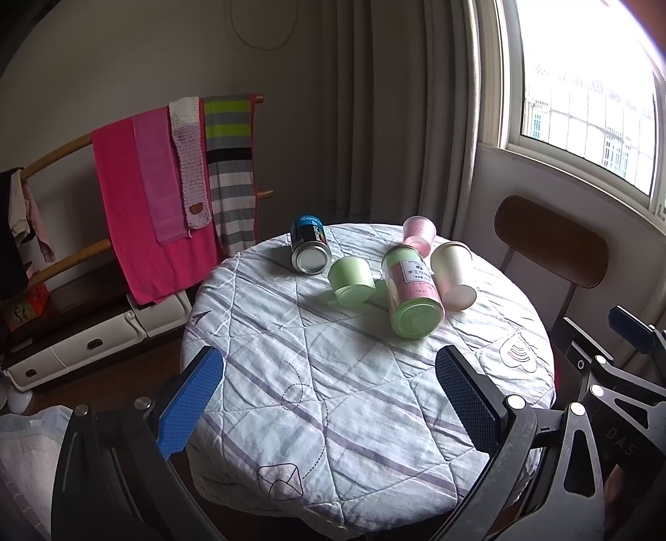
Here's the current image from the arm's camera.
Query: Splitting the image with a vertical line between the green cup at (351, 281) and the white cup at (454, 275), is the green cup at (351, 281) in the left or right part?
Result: Left
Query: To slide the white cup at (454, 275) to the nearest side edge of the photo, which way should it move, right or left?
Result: Right
